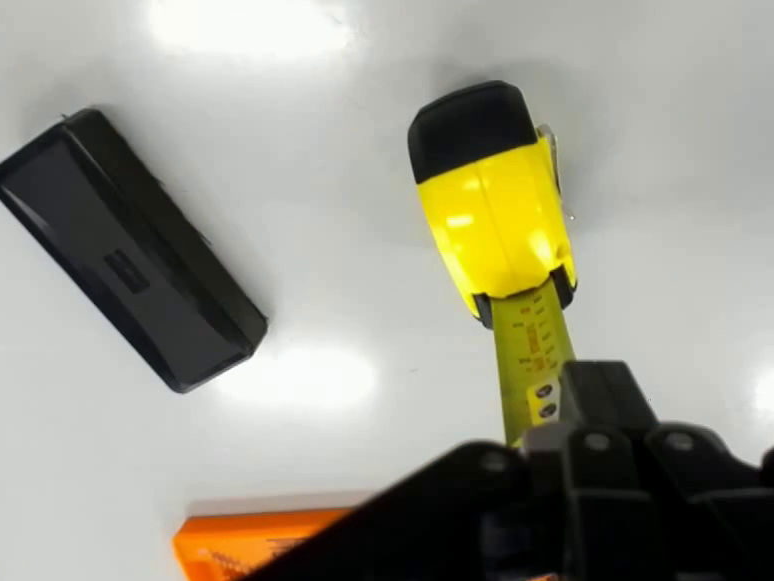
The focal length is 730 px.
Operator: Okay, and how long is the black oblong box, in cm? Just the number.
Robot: 11.8
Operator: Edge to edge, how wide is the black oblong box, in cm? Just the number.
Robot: 5.3
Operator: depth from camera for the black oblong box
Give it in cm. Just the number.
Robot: 29.2
